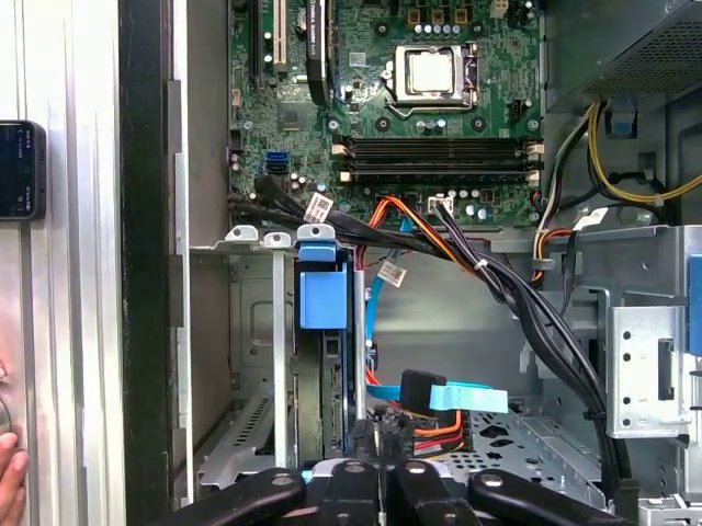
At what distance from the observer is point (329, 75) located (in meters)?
0.29

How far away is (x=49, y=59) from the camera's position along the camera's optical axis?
352 mm

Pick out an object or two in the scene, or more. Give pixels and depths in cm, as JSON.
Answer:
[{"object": "drive cage", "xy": [255, 363], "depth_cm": 35.2}, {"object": "disk", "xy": [325, 363], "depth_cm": 20.5}]

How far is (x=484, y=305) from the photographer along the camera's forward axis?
358mm

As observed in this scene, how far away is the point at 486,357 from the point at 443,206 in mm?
136

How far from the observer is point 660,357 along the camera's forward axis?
196mm

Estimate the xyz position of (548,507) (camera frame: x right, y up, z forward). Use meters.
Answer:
(0.043, -0.053, 0.094)

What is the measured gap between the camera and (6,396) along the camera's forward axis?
0.36 metres

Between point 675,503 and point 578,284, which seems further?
point 578,284

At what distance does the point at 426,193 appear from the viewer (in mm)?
336

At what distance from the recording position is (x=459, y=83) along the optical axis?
33.5cm

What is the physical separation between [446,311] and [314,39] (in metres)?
0.22

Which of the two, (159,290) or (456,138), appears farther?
(456,138)

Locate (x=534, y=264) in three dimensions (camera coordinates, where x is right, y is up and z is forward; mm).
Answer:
(136, 2, 320)

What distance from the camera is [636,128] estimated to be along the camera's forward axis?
1.150 feet

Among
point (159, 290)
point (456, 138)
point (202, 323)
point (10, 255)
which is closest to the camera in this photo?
point (159, 290)

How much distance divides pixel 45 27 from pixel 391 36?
28.3 cm

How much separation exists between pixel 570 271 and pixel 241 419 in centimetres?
23.5
